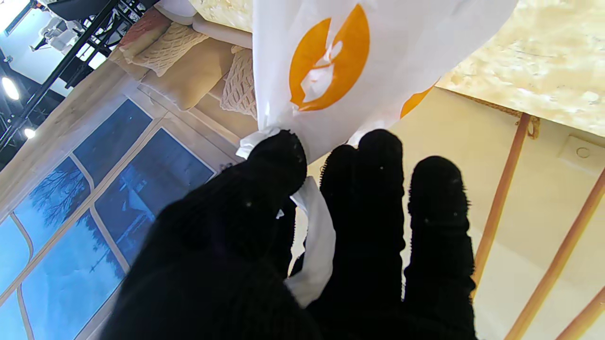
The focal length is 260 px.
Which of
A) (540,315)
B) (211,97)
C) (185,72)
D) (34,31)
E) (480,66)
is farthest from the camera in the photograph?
(34,31)

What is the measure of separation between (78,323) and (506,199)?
70.4 centimetres

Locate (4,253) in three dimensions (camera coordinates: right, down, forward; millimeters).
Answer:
(-754, 203, 642)

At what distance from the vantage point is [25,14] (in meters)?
3.13

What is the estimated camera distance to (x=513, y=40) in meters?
0.26

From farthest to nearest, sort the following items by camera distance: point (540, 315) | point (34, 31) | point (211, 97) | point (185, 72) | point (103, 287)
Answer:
1. point (34, 31)
2. point (185, 72)
3. point (211, 97)
4. point (103, 287)
5. point (540, 315)

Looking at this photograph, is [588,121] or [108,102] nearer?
[588,121]

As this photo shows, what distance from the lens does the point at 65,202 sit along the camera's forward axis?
63.0 centimetres

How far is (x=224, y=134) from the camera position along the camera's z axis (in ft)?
1.66

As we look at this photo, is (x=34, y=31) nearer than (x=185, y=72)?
No

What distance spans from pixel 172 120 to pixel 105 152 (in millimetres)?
214

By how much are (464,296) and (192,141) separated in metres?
0.53

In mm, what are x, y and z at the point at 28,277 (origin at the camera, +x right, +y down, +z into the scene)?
(-599, 228, 556)

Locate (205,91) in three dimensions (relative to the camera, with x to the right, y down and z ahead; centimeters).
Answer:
(-21.3, -18.7, 58.5)

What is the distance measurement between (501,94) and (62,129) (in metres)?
1.09

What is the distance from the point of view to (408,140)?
1.298 feet

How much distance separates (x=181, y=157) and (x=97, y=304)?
0.978ft

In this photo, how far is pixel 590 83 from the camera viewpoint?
24.8 centimetres

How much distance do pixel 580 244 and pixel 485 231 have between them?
0.302 ft

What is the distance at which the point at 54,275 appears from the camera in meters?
0.53

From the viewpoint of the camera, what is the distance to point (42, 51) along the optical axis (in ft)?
11.20

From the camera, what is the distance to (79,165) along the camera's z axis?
2.191 ft
